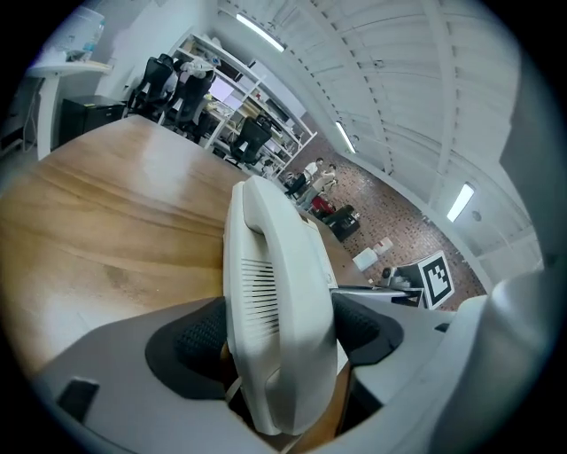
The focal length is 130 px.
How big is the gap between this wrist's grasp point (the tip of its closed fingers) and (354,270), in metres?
0.609

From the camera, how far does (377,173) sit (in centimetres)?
330.8

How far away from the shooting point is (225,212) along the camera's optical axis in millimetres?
197

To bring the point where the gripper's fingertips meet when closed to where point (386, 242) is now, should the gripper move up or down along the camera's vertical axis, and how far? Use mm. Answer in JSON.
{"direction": "down", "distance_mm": 337}

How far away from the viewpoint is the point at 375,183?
331.1 cm

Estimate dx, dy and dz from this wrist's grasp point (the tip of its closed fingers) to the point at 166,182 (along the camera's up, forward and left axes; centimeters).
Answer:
(11.0, 3.1, 16.2)

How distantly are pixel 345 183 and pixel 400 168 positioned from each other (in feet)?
5.421

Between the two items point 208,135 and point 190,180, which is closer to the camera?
point 190,180

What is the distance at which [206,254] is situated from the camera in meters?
0.127

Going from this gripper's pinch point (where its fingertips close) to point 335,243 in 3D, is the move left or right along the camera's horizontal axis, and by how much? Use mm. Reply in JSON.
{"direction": "right", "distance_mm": 274}

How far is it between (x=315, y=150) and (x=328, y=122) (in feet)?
6.121

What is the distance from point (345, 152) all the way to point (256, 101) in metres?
3.481

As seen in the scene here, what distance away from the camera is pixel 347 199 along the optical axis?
12.368 feet

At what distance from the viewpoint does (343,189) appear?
3.961 m

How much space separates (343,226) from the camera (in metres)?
3.277

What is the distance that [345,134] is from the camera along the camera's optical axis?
9.882 feet

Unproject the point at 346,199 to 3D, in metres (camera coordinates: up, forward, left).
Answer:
(0.743, 3.786, -1.978)

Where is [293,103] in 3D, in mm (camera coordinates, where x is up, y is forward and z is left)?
(5255, 4609, -524)

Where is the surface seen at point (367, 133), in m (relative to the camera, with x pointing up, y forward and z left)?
(2.379, 2.741, -2.235)

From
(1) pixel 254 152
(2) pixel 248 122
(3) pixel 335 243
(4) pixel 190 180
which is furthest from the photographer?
(1) pixel 254 152

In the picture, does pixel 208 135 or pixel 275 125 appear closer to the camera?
pixel 208 135

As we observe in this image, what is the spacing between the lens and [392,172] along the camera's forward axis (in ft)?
10.094

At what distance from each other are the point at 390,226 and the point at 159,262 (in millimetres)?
3863

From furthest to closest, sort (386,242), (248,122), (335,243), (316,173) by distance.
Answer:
(316,173), (386,242), (248,122), (335,243)

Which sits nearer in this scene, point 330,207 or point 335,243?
point 335,243

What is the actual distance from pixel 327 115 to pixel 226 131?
2944 mm

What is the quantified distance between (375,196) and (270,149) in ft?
9.982
